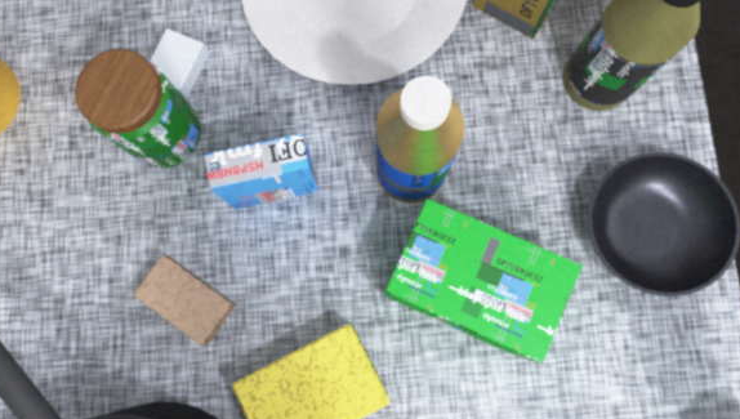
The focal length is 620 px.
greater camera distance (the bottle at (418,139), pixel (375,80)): Pixel (375,80).
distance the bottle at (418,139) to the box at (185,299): 0.24 m.
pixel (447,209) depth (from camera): 0.46 m.
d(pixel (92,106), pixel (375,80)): 0.23 m.
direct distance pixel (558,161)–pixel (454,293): 0.17 m.
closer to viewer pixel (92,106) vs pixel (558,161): Pixel (92,106).
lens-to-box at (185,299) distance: 0.50 m.
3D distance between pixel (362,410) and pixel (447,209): 0.16 m.
